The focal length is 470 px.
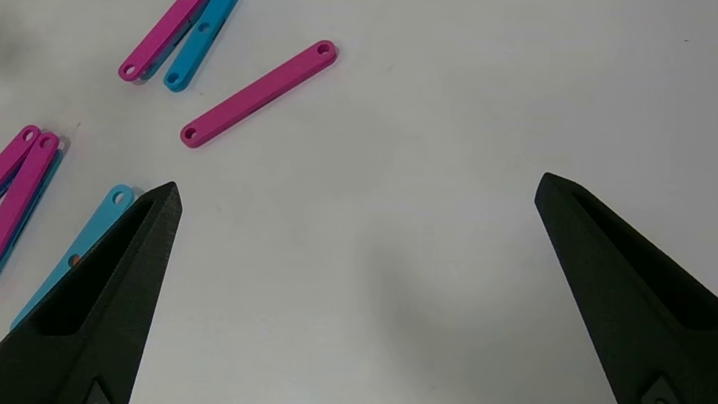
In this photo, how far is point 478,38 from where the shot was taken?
12.92 inches

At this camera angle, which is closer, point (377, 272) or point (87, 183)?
point (377, 272)

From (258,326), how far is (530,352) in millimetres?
148

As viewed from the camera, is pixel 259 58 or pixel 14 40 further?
pixel 14 40

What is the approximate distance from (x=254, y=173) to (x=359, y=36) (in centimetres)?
12.8

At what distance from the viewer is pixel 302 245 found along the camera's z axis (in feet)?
0.934

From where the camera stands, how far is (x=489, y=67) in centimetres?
31.8

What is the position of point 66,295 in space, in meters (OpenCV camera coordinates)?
(-0.055, 0.018, 0.083)

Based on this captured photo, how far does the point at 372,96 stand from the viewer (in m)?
0.322

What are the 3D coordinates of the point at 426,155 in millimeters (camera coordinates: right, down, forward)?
(42, -29, 298)

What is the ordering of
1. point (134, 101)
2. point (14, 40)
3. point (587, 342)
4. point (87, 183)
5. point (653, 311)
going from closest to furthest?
point (653, 311)
point (587, 342)
point (87, 183)
point (134, 101)
point (14, 40)

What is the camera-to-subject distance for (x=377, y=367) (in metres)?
0.250

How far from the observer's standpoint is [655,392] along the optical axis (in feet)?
0.273

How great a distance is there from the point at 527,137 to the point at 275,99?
0.560 ft

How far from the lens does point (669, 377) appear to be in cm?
8.0

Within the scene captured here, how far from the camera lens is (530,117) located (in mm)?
298

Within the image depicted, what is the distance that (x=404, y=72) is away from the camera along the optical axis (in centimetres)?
32.5

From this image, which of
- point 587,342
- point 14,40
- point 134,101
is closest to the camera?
point 587,342

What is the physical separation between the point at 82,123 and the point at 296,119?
0.178 meters

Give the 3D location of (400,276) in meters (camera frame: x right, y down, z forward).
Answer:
(0.023, 0.042, 0.269)

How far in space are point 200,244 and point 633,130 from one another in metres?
0.272

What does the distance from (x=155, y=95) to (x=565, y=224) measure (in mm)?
328

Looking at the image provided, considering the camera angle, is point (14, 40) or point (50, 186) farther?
point (14, 40)
